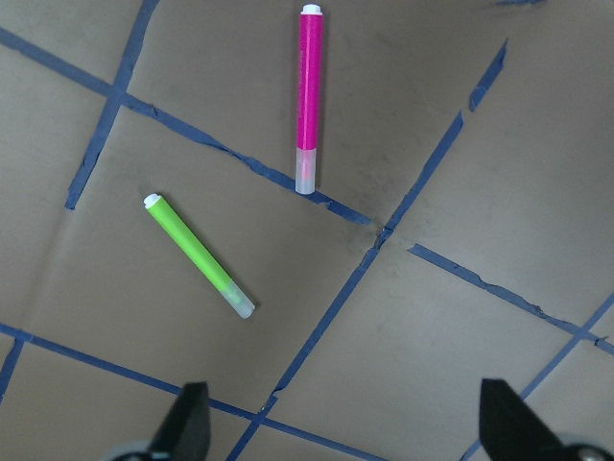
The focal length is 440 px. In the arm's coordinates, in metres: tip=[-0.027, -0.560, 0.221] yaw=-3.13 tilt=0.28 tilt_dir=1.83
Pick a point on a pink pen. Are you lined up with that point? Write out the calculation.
Pink pen: pixel (310, 36)
Going straight down, the gripper lands at: (304, 206)
Error right in the image ≈ 0.005 m
Error up in the image ≈ 0.129 m
Image right, in the arm's axes = (cos(yaw), sin(yaw)) = (cos(-3.13), sin(-3.13)) = (-1.000, -0.012)
Image up, in the arm's axes = (-sin(yaw), cos(yaw)) = (0.012, -1.000)
Move = error right × image right + error up × image up = 0.005 × (-1.000, -0.012) + 0.129 × (0.012, -1.000) = (-0.003, -0.129) m
Target = tip + move = (-0.027, -0.560) + (-0.003, -0.129) = (-0.030, -0.689) m
Length of the move = √((-0.003)² + (-0.129)²) = 0.129 m
Lined up (within 0.02 m)? 0.129 ≥ 0.02, so no
